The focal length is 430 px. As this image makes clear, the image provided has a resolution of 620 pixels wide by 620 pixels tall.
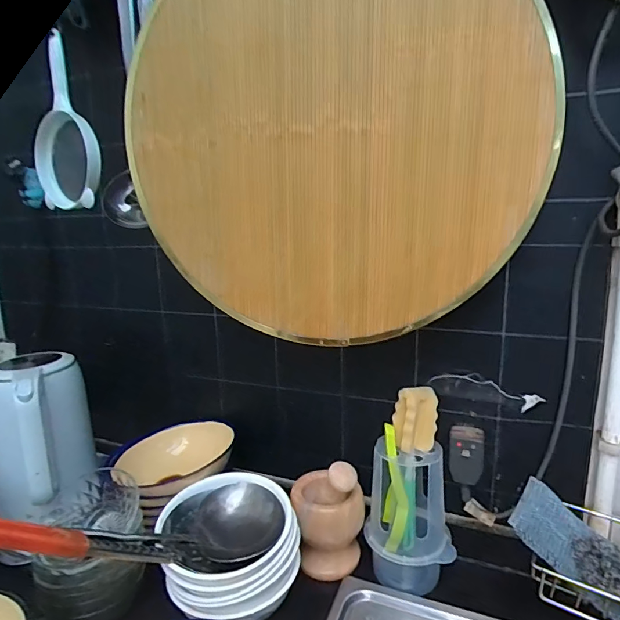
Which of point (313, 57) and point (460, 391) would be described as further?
point (460, 391)

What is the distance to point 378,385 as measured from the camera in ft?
2.094

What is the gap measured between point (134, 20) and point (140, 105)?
136 millimetres

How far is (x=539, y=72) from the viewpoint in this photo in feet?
1.387

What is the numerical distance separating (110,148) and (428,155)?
0.501m

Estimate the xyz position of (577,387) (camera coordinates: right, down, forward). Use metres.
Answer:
(0.329, 0.095, 0.534)

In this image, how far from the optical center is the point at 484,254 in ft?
1.528

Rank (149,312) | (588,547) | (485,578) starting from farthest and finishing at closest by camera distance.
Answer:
(149,312) > (485,578) > (588,547)

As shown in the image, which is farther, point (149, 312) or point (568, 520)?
point (149, 312)

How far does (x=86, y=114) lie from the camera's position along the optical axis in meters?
0.677

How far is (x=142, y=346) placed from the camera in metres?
0.799

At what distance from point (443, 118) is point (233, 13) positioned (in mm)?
243

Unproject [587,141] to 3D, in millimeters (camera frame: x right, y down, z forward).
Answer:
(305, -186, 478)

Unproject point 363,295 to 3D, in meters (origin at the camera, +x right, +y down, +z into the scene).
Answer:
(0.061, -0.017, 0.496)

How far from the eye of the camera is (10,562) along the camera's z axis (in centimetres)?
58.8

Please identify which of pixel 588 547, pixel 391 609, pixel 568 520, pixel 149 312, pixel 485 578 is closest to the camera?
pixel 588 547

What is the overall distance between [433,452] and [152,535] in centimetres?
35.3

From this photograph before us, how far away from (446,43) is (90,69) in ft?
1.883

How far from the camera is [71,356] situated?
0.712 meters

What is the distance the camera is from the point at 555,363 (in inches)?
21.61

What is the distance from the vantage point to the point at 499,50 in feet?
1.399

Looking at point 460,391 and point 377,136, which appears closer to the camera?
point 377,136

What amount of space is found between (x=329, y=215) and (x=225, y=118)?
156 mm
